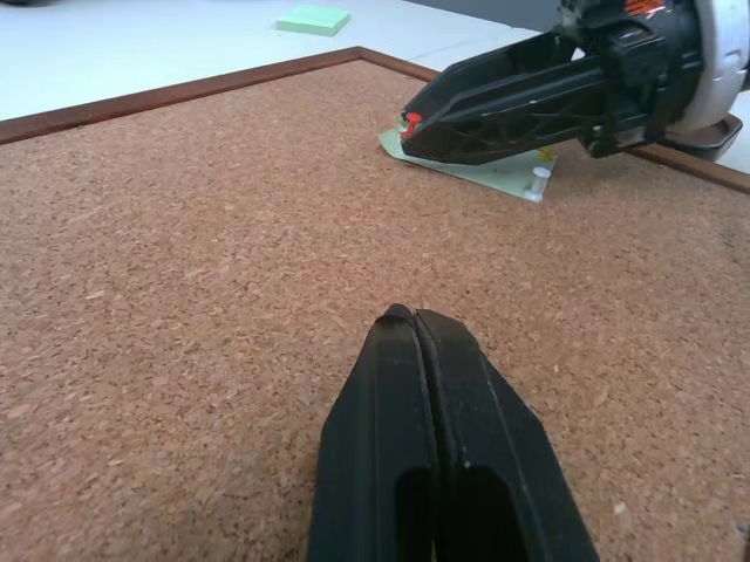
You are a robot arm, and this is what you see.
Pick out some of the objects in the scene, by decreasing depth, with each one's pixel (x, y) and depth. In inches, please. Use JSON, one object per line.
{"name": "green sticky note pad", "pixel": [316, 20], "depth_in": 16.3}
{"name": "yellow push pin", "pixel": [546, 153], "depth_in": 8.5}
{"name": "green sticky note", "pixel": [515, 176], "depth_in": 7.8}
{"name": "white push pin", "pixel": [534, 192], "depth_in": 7.4}
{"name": "brown cork board", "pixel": [189, 290], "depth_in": 5.0}

